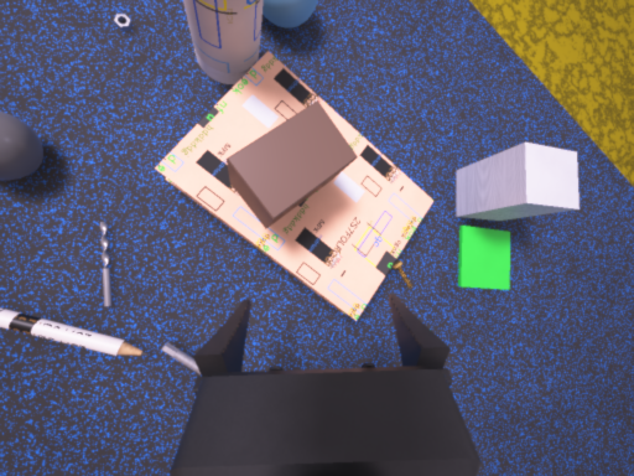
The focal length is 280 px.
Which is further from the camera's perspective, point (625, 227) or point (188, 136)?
point (625, 227)

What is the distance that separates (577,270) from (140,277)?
0.457 m

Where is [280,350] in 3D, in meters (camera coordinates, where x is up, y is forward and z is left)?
(-0.094, 0.231, 0.031)

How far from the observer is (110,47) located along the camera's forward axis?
0.214 m

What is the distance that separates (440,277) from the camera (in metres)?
0.277

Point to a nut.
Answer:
(123, 19)

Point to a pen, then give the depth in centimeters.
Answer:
(66, 334), 18.5 centimeters

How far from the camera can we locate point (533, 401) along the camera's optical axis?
296 millimetres

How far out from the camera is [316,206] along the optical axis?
0.220m

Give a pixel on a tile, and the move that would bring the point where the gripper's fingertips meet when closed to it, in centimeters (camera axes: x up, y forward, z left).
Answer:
(484,258), offset (1.2, 13.7, -17.4)

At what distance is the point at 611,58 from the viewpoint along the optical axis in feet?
4.408

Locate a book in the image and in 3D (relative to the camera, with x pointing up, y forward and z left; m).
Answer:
[325, 226], at (0.009, 0.220, -0.006)

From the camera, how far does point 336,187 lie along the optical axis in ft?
0.738

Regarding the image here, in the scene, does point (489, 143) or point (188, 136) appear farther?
point (489, 143)

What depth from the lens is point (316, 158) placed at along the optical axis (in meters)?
0.166

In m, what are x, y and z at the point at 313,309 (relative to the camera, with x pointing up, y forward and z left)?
(-0.062, 0.241, 0.003)

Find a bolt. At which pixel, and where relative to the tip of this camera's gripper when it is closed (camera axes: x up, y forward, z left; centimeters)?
(401, 273), offset (0.0, 10.9, -7.8)

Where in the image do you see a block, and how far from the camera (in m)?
(289,164), 0.161 m

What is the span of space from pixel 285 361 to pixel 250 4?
25.4 centimetres

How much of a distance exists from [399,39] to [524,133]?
0.180 meters

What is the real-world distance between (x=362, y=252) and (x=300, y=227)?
55mm

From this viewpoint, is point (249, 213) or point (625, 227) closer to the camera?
point (249, 213)

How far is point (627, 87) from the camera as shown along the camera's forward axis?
136.0 centimetres
